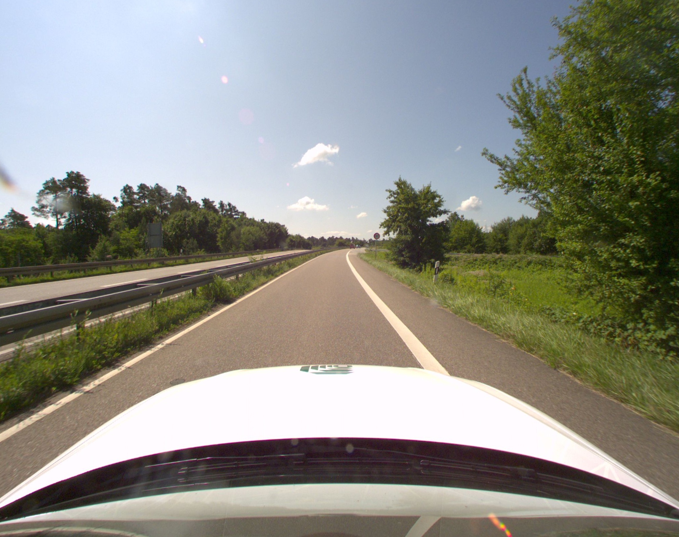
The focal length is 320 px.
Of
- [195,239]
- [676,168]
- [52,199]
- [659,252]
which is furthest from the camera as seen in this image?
[52,199]

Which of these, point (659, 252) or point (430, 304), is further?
point (430, 304)

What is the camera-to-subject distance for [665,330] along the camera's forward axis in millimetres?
4444

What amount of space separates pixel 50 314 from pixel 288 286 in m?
8.18

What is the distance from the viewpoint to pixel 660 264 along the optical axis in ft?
15.6

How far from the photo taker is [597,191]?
528 centimetres

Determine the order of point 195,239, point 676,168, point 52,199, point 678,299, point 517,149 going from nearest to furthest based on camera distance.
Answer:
point 676,168 → point 678,299 → point 517,149 → point 195,239 → point 52,199

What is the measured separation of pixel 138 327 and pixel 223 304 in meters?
2.97

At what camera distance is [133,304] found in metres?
5.43

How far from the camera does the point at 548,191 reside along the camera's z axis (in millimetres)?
6381

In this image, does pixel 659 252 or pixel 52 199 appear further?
pixel 52 199

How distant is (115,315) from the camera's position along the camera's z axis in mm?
5824

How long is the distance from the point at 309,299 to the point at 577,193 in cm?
643

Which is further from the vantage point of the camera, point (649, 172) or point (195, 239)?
point (195, 239)

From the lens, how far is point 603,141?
5.02m

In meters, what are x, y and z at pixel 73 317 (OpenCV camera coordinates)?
(-3.56, 0.65, 4.12)

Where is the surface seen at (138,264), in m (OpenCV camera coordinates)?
(-15.64, -0.29, 23.95)

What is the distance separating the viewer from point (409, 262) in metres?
21.0

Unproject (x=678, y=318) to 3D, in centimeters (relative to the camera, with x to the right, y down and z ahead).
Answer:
(444, 63, 452)

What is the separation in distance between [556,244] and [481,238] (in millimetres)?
60644

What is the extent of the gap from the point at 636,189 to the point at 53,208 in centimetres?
9840

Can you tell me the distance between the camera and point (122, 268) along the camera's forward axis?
1945 cm

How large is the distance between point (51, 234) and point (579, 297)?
81.2 m
